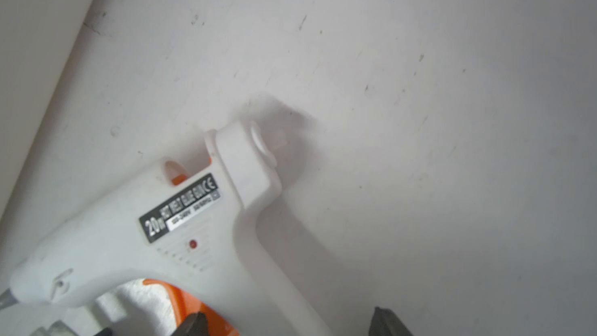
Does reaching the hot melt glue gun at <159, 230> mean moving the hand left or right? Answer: left
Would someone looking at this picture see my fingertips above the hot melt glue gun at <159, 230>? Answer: no
